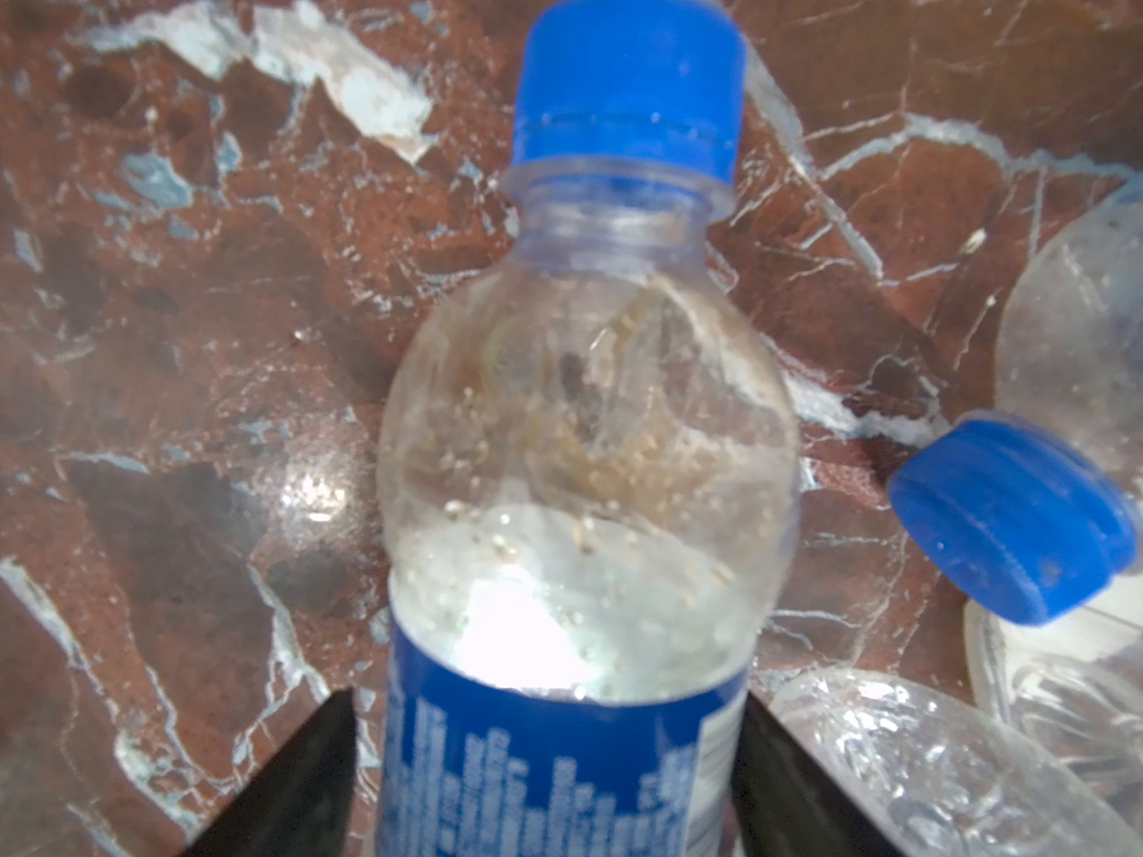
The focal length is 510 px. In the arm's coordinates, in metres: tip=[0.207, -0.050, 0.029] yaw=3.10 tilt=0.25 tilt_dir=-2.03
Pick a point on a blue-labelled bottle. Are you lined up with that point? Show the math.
Blue-labelled bottle: at (1117, 454)
Going straight down, the gripper lands at: (522, 639)
Gap right in the image ~ 0.093 m
Gap up in the image ~ 0.050 m
Image right, in the arm's axes = (cos(yaw), sin(yaw)) = (cos(3.10), sin(3.10)) = (-0.999, 0.042)
Image up, in the arm's axes = (-sin(yaw), cos(yaw)) = (-0.042, -0.999)
Move = gap right * image right + gap up * image up = 0.093 * (-0.999, 0.042) + 0.050 * (-0.042, -0.999) = (-0.095, -0.046) m
New position = tip + move = (0.207, -0.050) + (-0.095, -0.046) = (0.112, -0.096) m
Distance to move = sqrt((-0.095)**2 + (-0.046)**2) = 0.106 m
Lined up (within 0.02 m)? 0.106 >= 0.02, so no
